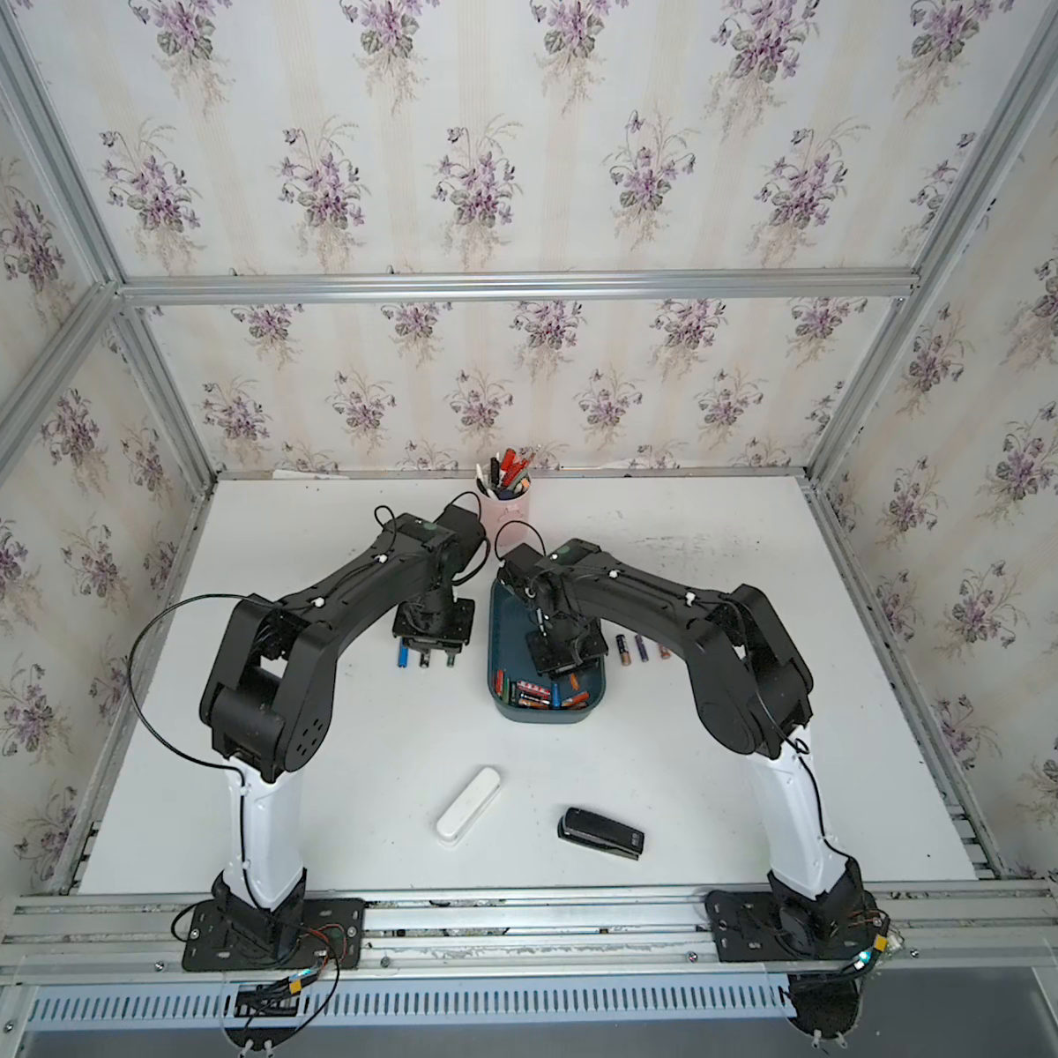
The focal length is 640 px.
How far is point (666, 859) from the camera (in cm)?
81.0
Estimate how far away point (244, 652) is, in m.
0.53
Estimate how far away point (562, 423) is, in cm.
119.4
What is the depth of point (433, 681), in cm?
97.3
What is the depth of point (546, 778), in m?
0.86
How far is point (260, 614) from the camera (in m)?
0.53
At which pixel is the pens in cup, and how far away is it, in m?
(507, 478), 1.086 m
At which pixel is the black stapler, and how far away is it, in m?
(577, 824), 0.791 m
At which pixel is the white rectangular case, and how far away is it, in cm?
(454, 821), 79.6 cm
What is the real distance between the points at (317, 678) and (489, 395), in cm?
74.7
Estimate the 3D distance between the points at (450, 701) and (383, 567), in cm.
38.3
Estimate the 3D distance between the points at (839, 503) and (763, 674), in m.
0.79
